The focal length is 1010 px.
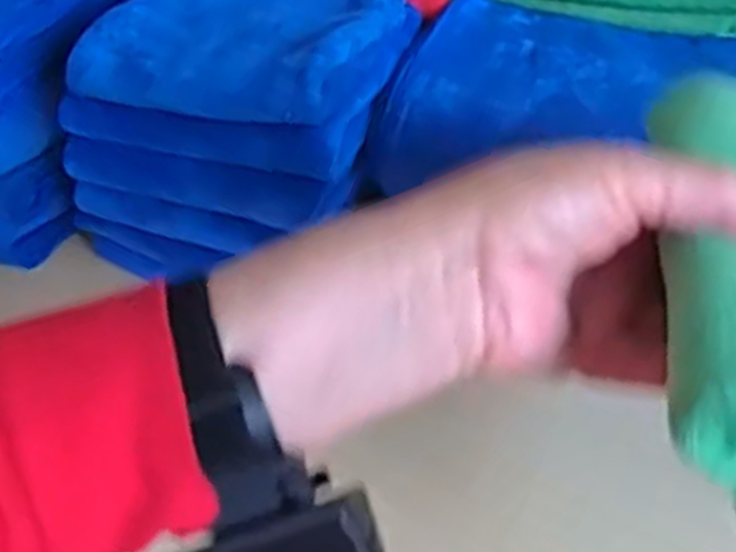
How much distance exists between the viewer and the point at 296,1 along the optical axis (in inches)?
23.17

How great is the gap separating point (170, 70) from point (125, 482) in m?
0.311

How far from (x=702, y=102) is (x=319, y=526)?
19.9cm

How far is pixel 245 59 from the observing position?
543 mm

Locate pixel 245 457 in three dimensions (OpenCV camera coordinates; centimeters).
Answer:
(-3.5, 5.1, 29.1)

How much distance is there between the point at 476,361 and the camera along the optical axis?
304mm

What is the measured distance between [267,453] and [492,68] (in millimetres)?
365

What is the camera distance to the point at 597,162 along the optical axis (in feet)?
0.973

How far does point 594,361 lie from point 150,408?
146 mm

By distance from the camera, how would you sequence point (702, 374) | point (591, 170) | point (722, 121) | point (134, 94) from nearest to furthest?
point (702, 374), point (591, 170), point (722, 121), point (134, 94)

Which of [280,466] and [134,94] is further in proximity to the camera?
[134,94]

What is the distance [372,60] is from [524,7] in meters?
0.140

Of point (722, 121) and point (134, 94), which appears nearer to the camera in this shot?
point (722, 121)

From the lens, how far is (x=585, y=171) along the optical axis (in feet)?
0.969

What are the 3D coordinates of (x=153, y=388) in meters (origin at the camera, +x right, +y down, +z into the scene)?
(-0.059, 0.030, 0.276)

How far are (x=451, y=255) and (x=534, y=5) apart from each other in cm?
40.7

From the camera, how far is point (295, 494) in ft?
0.996

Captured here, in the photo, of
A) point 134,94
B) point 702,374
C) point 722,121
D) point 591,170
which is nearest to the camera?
point 702,374

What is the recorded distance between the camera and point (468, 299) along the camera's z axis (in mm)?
295

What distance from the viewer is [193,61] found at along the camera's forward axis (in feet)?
1.792

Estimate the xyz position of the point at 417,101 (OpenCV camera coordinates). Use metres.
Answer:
(0.028, -0.099, 0.572)

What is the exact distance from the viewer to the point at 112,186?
0.605m

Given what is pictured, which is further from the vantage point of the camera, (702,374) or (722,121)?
(722,121)
